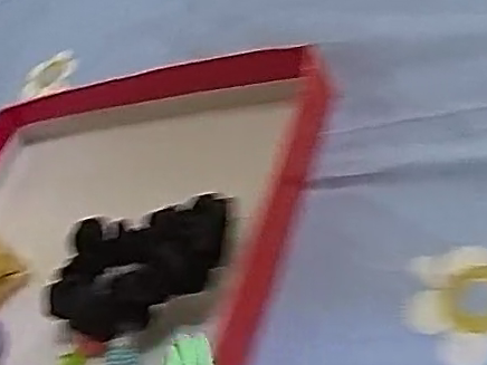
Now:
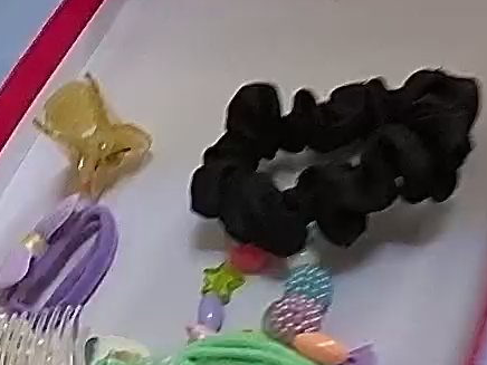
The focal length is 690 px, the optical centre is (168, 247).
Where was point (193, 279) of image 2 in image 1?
[53, 363]
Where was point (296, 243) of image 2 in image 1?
[110, 332]
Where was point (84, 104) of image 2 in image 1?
out of view
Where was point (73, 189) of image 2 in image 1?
out of view
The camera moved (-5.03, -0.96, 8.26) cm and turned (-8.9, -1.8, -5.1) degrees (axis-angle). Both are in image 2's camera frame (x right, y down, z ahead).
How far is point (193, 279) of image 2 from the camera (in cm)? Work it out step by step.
Same point in image 1: (53, 363)
Lens distortion: small
With the camera's turn undone = (53, 363) rotated by (8.9, 1.8, 5.1) degrees = (72, 245)
Parallax in x = 72 − 193 = -121 px
Pixels from centre = 72 − 168 = -96 px
Depth = (focal length × move right − pixels from centre × move ahead) / parallax = (690 × (-5.03) − (-96) × 8.26) / (-121) = (-3470.7 − (-792.96)) / (-121) = -2677.74 / (-121) = 22.1 cm
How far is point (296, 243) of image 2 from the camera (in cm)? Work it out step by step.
Same point in image 1: (110, 332)
Lens distortion: small
With the camera's turn undone = (110, 332) rotated by (8.9, 1.8, 5.1) degrees = (130, 220)
Parallax in x = 130 − 296 = -166 px
Pixels from centre = 130 − 168 = -38 px
Depth = (focal length × move right − pixels from centre × move ahead) / parallax = (690 × (-5.03) − (-38) × 8.26) / (-166) = (-3470.7 − (-313.88)) / (-166) = -3156.82 / (-166) = 19.0 cm
